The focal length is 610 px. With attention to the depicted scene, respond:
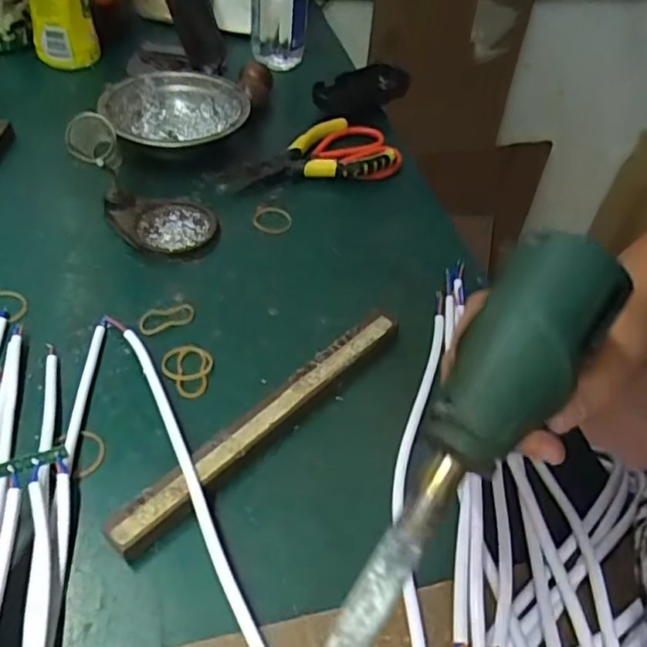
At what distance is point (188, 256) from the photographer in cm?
44.8

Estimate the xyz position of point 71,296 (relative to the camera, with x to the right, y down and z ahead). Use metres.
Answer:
(-0.172, -0.018, 0.412)

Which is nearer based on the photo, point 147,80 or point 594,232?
point 147,80

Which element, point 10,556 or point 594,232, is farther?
point 594,232

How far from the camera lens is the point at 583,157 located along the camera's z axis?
96.9cm

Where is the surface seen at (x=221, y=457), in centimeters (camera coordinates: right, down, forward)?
(-5.5, 7.2, 32.7)

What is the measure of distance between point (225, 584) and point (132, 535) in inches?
2.03

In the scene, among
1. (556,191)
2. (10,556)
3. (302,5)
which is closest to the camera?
(10,556)

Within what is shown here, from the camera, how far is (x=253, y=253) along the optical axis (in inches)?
18.18

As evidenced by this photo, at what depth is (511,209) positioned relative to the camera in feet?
3.497

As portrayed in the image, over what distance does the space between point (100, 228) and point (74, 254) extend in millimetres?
31

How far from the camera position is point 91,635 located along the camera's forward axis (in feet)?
0.907

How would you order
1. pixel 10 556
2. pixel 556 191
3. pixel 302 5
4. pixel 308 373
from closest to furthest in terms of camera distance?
1. pixel 10 556
2. pixel 308 373
3. pixel 302 5
4. pixel 556 191

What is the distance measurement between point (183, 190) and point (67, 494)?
11.13 inches

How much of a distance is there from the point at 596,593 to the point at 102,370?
11.79 inches

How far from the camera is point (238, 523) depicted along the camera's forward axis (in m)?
0.317

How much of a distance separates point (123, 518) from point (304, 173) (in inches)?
12.54

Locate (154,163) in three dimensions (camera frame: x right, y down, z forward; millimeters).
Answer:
(-139, -131, 495)

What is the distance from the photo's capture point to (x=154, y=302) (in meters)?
0.419

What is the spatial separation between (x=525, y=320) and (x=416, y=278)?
0.917ft

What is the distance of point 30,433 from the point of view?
0.342 metres

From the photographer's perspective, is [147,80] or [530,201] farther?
[530,201]

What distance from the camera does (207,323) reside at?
41.0 centimetres
